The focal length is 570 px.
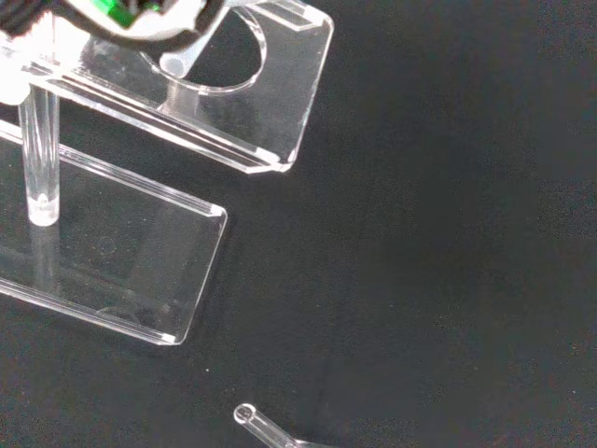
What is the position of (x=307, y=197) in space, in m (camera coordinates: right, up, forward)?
(0.005, 0.020, 0.414)

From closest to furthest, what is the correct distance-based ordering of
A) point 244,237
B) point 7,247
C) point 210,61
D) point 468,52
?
point 7,247 < point 244,237 < point 210,61 < point 468,52

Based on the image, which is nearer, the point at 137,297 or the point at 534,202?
the point at 137,297

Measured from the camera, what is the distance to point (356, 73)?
0.491 meters

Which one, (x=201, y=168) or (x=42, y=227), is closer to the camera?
(x=42, y=227)

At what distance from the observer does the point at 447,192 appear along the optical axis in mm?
466

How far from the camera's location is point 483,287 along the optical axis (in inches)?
17.12

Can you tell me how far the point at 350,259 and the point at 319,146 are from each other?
0.095 m

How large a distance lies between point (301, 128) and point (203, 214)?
0.194m

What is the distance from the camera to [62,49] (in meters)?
0.176

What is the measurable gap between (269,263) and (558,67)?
413mm

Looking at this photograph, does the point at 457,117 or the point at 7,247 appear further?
the point at 457,117

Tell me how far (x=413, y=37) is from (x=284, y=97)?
1.252 feet

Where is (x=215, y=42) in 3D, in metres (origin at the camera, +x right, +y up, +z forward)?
(-0.067, 0.143, 0.447)

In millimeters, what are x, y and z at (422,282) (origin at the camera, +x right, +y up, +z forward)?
(88, -42, 417)

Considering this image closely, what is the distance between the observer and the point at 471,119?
0.517 meters

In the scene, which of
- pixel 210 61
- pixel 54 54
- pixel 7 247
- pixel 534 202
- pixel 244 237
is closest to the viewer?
pixel 54 54

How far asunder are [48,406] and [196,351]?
8.1 centimetres

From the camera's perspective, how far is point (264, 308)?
364mm

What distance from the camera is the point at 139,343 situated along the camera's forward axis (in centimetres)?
32.7

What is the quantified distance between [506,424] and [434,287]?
10.2cm

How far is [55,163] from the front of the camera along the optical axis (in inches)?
11.21

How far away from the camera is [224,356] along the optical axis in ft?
1.119
